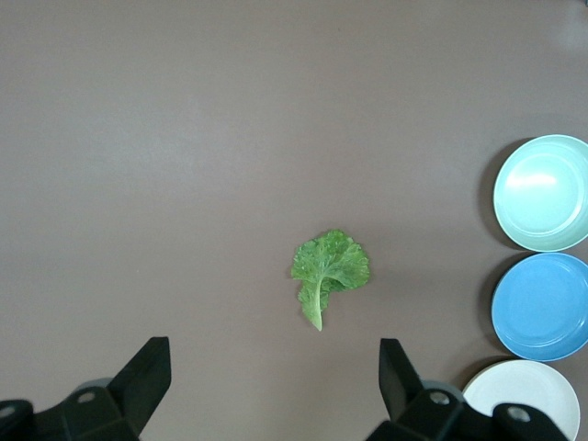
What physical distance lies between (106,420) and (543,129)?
73.7 centimetres

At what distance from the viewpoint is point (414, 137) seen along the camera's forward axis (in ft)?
1.992

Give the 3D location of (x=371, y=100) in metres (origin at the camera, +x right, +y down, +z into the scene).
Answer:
(0.126, -0.209, 0.598)

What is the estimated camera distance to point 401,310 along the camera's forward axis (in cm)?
63.9

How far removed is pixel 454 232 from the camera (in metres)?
0.626

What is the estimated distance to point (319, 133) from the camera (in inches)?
23.68

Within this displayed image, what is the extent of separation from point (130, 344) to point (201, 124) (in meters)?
0.406

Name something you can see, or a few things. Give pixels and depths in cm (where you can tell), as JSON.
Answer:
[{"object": "lettuce", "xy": [328, 268], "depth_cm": 60.1}, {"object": "mint plate", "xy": [542, 193], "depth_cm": 61.4}, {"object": "beige plate", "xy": [523, 398]}, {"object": "blue plate", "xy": [541, 306], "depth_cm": 63.8}]

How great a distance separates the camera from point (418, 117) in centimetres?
60.4

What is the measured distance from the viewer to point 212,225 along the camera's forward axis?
613 millimetres

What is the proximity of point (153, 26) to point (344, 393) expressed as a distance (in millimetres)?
715

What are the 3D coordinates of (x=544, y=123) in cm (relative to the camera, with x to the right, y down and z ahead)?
(42.8, -17.5, 61.0)

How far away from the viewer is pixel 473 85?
0.601 meters

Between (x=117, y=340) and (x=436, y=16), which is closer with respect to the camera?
(x=436, y=16)

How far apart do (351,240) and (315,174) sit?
0.129 meters

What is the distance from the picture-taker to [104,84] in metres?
0.582
